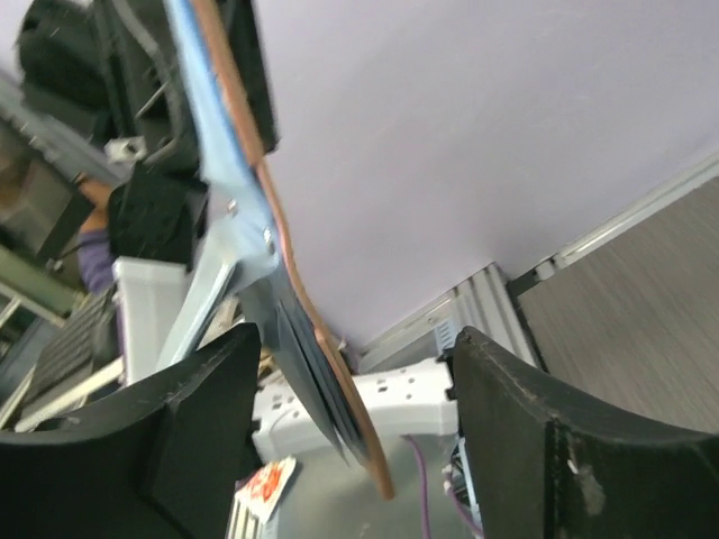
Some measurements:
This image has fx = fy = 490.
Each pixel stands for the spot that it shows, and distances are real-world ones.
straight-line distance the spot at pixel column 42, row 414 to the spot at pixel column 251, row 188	79 centimeters.
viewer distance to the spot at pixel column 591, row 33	58 centimeters.
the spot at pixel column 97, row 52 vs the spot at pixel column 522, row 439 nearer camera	The spot at pixel column 522, row 439.
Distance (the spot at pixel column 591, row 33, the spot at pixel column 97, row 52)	55 centimeters.
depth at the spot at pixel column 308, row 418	45 centimeters.
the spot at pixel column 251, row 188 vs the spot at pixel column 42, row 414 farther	The spot at pixel column 42, row 414.
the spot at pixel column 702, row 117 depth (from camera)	64 centimeters.
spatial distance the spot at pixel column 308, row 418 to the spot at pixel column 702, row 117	64 centimeters.
